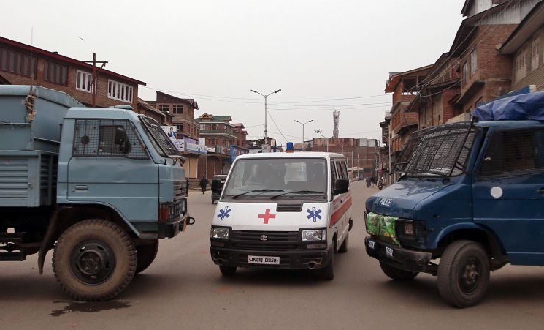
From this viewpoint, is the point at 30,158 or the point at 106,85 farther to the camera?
the point at 106,85

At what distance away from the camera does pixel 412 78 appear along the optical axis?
47.4 meters

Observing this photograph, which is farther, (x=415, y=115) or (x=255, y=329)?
(x=415, y=115)

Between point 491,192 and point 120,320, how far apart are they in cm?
494

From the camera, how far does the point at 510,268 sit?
27.0ft

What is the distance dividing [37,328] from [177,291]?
2075 millimetres

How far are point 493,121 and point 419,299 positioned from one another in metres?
2.69

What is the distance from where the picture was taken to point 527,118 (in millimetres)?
6246

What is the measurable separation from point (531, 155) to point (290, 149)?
15.9 feet

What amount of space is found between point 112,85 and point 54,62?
639cm

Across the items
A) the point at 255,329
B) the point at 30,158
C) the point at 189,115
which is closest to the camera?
the point at 255,329

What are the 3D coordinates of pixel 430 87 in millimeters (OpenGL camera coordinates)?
(11572, 5654, -32796)

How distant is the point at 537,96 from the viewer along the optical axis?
20.4 ft

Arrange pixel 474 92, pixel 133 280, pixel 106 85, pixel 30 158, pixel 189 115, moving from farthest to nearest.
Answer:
pixel 189 115 → pixel 106 85 → pixel 474 92 → pixel 133 280 → pixel 30 158

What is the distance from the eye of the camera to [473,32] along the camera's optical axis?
2578 cm

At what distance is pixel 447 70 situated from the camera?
115 feet

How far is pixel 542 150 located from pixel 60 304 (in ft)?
22.1

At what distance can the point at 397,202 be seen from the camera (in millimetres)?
6175

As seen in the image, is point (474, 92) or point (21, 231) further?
point (474, 92)

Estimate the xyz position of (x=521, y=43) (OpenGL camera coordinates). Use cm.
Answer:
(1148, 557, -2065)

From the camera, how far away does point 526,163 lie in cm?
601

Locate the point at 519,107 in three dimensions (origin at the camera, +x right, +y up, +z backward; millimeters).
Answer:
(3470, 809, -6307)

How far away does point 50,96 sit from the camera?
6.33m
